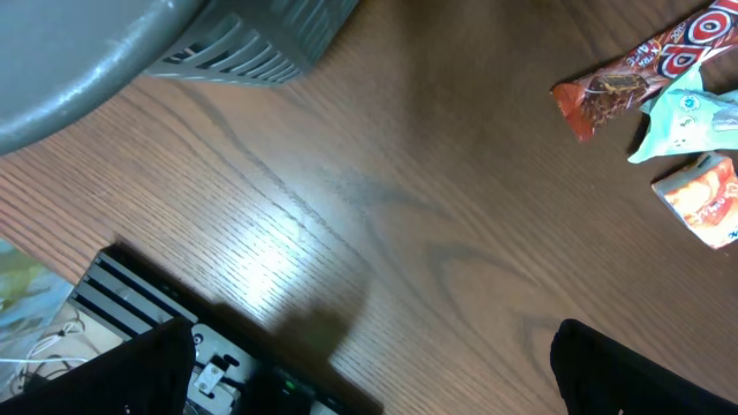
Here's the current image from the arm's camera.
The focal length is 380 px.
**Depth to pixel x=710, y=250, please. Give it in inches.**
The camera is 13.3in from pixel x=710, y=250.

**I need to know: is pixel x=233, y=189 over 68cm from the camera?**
no

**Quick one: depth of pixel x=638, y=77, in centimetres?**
About 29.4cm.

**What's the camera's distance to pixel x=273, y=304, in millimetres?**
Maybe 352mm.

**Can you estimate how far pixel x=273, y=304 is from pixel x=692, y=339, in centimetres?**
Approximately 39.9cm.

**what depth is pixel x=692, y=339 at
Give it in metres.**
Its depth is about 0.353m.

